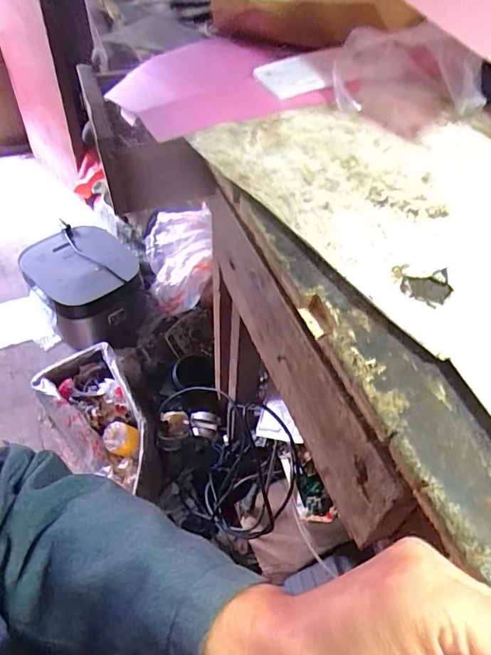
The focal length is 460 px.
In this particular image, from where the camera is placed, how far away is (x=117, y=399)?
101.1 cm

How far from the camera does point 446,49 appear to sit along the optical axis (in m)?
0.520

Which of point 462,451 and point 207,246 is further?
point 207,246

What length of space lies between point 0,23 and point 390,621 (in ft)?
5.381

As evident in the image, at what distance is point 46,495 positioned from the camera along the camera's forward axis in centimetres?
29.8

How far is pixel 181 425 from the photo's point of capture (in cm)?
103.4

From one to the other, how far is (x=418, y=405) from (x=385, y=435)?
0.028m

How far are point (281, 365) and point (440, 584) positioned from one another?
307 millimetres

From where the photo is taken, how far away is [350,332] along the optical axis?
0.311 m

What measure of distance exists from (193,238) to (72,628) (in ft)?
3.336

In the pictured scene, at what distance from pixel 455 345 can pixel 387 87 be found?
15.53 inches

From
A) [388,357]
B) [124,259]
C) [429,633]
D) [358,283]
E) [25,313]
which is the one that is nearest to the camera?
[429,633]

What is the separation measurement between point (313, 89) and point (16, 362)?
1.042 meters

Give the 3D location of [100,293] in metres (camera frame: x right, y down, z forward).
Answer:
(-0.346, -0.081, 1.093)

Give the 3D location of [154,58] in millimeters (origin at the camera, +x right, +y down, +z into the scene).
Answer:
(-116, -342, 580)

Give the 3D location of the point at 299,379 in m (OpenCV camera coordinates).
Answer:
(0.052, 0.050, 0.440)

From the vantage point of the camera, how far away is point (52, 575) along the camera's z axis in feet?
0.881

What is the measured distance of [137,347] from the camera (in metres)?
1.244

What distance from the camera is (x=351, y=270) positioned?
0.350 metres

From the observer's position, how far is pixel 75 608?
25.5 cm

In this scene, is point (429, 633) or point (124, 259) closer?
point (429, 633)

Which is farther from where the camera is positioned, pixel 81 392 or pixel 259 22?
pixel 81 392

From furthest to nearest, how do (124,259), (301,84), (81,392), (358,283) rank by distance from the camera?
(124,259)
(81,392)
(301,84)
(358,283)
